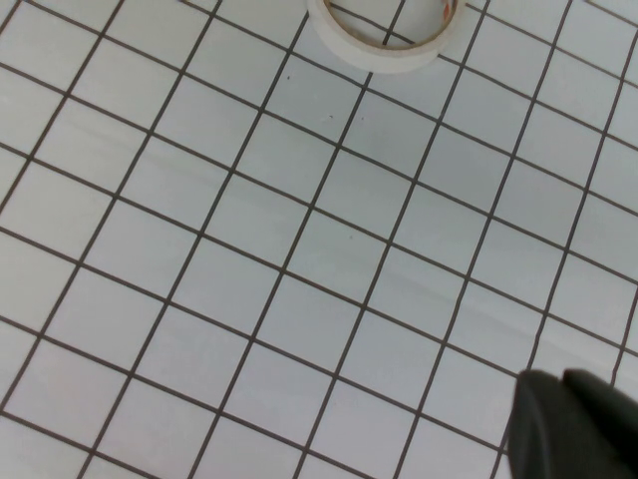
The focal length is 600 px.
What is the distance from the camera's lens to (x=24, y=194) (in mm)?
316

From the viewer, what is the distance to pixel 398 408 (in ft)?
1.066

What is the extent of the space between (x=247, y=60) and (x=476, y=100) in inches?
5.41

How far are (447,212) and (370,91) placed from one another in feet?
0.275

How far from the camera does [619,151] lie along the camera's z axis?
0.372 meters

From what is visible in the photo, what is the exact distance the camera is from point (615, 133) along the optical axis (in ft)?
1.225

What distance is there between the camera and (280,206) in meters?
0.334

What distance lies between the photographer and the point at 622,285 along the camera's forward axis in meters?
0.357

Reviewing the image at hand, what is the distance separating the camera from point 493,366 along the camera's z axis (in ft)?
1.104

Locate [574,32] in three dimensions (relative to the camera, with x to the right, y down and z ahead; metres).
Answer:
(0.165, -0.134, 0.381)

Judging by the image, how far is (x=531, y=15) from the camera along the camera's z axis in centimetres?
37.9

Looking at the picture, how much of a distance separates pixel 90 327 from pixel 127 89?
0.429 ft

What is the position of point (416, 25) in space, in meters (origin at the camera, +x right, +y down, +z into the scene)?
(0.063, -0.133, 0.365)

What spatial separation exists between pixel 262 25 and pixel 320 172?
9.3 centimetres

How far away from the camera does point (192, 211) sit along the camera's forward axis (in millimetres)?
327

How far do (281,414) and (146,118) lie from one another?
0.577 feet

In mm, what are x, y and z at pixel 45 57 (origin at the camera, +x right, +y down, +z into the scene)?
(-144, -103, 330)

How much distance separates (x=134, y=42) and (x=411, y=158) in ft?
0.555
